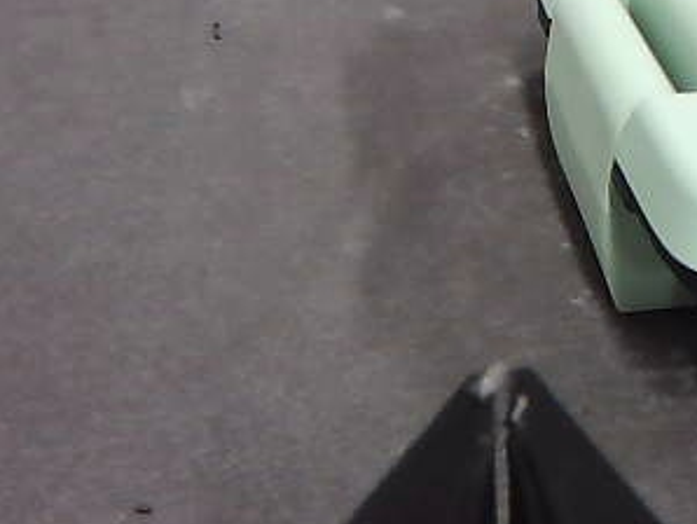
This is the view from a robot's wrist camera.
**If you measured straight from pixel [438, 64] to pixel [658, 157] with a ruler, what would you get?**
The direct distance between pixel [438, 64] and pixel [658, 157] works out to 20.2 cm.

**How far away does pixel [377, 316] sit from the point where this was shot?**
Looking through the camera, pixel [377, 316] is about 31.4 cm away.

**What's the camera depth reading for pixel [658, 157]?**
Looking through the camera, pixel [658, 157] is about 23.9 cm away.

**is pixel [326, 127] closer than 70 cm to the camera**
yes

**So how far is pixel [377, 316] from pixel [326, 127]?**
Pixel [377, 316] and pixel [326, 127] sit about 10.6 cm from each other.

**Which one's nearer, pixel [258, 429] or pixel [438, 64]?**
Weighing pixel [258, 429] against pixel [438, 64] for camera distance, the nearer is pixel [258, 429].

**Tell me which of pixel [541, 312] and pixel [164, 50] is more distant from the lens.**
Measured from the camera, the farther of pixel [541, 312] and pixel [164, 50] is pixel [164, 50].

